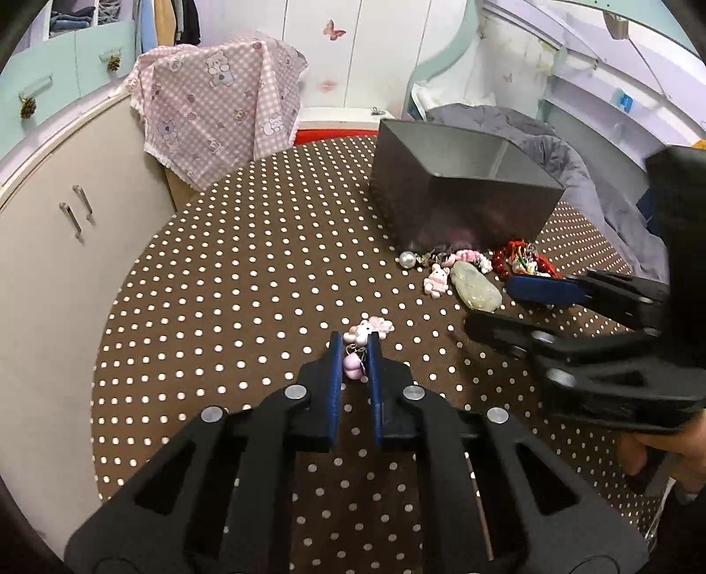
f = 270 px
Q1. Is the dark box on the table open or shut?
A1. The dark box is open at the top.

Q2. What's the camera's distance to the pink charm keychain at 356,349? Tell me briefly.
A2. 128 millimeters.

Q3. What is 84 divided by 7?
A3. 84 divided by 7 is 12.

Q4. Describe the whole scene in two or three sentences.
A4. A gripper with blue-tipped jaws holds a small charm over a table covered in a brown cloth with white polka dots. A dark box, a pale stone and a cluster of colourful trinkets sit on the table, and a second gripper is held at the right. Behind are pale cabinets, a pink checked cloth and a rumpled grey cover.

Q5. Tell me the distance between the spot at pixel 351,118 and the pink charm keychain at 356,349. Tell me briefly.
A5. It's about 1438 millimeters.

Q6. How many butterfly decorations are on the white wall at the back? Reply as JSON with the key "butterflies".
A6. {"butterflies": 1}

